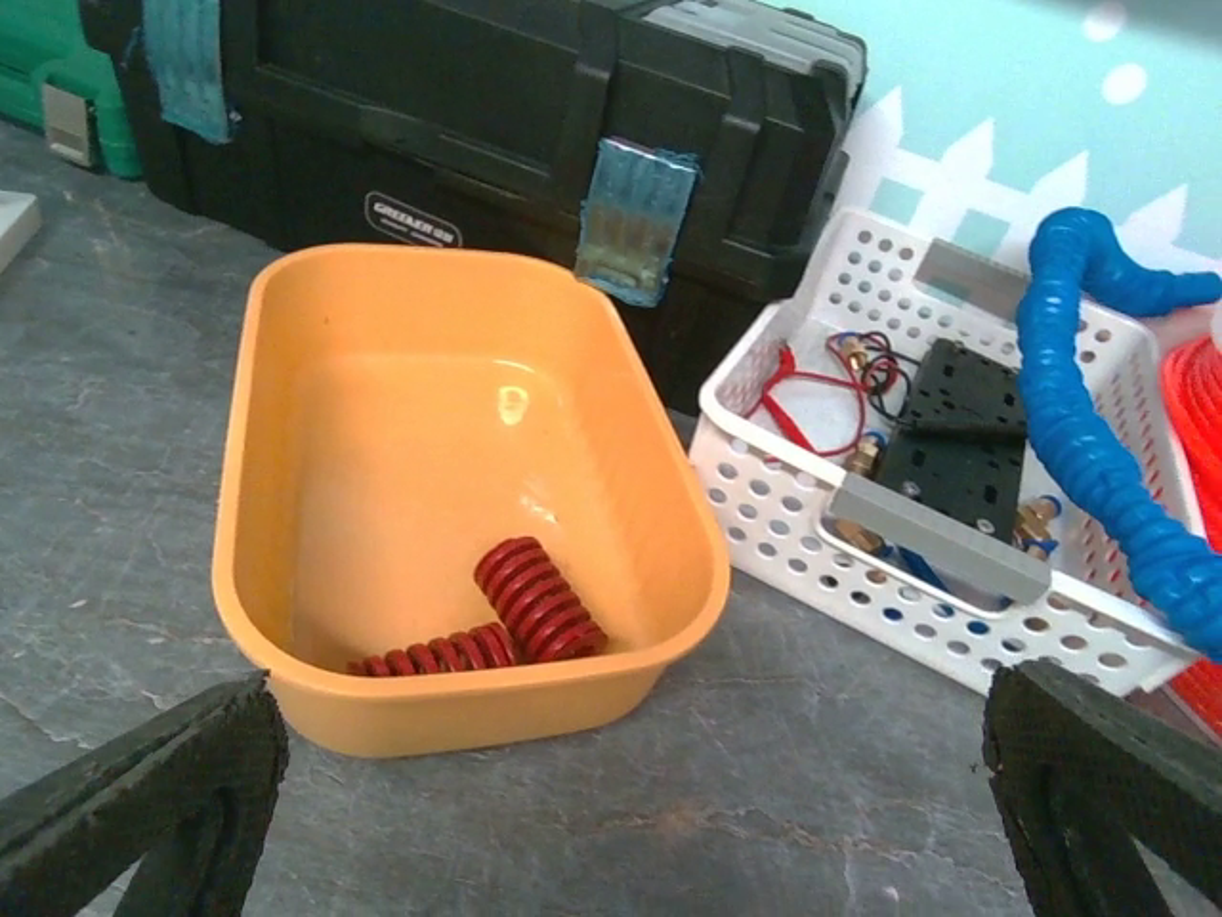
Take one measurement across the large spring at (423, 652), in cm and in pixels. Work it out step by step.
Actual size ≈ 4.7 cm
Opposite edges: (368, 658), (512, 644)
Size in the image = sqrt((512 - 368)^2 + (658 - 644)^2) = 145 px
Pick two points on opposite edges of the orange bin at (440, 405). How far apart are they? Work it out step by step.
Actual size ≈ 16.2 cm
Opposite edges: (220, 500), (703, 500)
Size in the image = 703 - 220 = 483 px
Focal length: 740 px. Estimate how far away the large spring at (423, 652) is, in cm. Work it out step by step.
Depth = focal length * actual size / size in the image = 740 * 4.7 / 145 = 24.0 cm
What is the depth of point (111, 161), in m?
0.462
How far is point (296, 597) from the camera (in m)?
0.279
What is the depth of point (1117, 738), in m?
0.069
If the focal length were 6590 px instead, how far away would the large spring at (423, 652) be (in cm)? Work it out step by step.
Depth = focal length * actual size / size in the image = 6590 * 4.7 / 145 = 213.6 cm
